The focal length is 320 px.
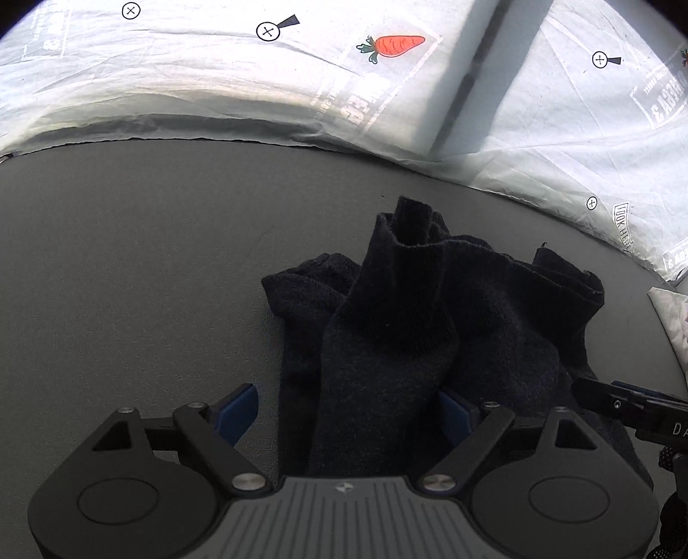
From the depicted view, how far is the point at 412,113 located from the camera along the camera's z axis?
1.101ft

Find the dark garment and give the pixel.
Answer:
(422, 327)

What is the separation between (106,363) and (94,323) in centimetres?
3.6

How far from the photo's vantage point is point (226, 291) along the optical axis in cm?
22.2

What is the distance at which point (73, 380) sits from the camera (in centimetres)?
15.6

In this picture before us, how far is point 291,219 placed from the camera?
277mm

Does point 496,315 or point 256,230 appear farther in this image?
point 256,230

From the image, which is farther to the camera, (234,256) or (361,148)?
(361,148)

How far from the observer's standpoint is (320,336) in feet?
0.610

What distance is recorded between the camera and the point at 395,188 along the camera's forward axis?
0.343 m

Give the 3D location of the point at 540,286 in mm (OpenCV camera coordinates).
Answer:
(130, -17, 183)

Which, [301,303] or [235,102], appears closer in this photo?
[301,303]

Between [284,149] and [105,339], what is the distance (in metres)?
0.285

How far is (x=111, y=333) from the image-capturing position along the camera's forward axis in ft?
0.596

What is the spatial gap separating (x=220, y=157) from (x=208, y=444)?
1.089 ft

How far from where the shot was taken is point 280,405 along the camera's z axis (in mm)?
179

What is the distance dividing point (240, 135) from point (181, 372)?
0.296 metres

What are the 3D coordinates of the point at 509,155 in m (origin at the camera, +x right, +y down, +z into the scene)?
(0.233, -0.221, 0.367)
